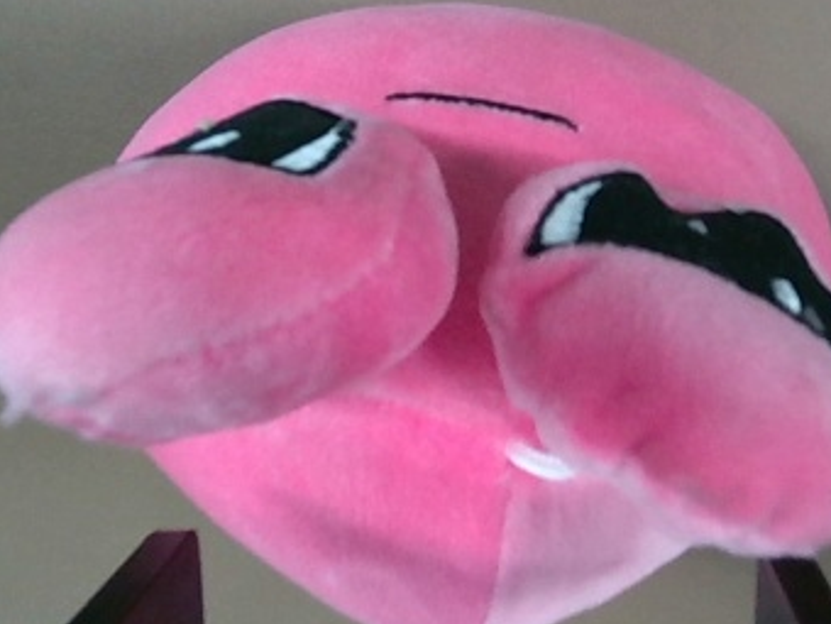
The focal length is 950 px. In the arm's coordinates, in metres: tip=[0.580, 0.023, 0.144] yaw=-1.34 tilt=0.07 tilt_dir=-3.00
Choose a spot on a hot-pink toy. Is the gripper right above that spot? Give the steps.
Hot-pink toy: pixel (336, 358)
Where the gripper would land: (488, 561)
Offset right in the picture ≈ -0.015 m
Offset up in the picture ≈ 0.052 m
Picture right, in the arm's axes = (cos(yaw), sin(yaw)) = (cos(-1.34), sin(-1.34)) = (0.229, -0.973)
Picture up, in the arm's axes = (-sin(yaw), cos(yaw)) = (0.973, 0.229)
Move = offset right × picture right + offset up × picture up = -0.015 × (0.229, -0.973) + 0.052 × (0.973, 0.229) = (0.047, 0.027) m
New position = tip + move = (0.580, 0.023) + (0.047, 0.027) = (0.627, 0.050) m
Length of the move = √(0.047² + 0.027²) = 0.054 m
Lined up (within 0.02 m)? 0.054 ≥ 0.02, so no
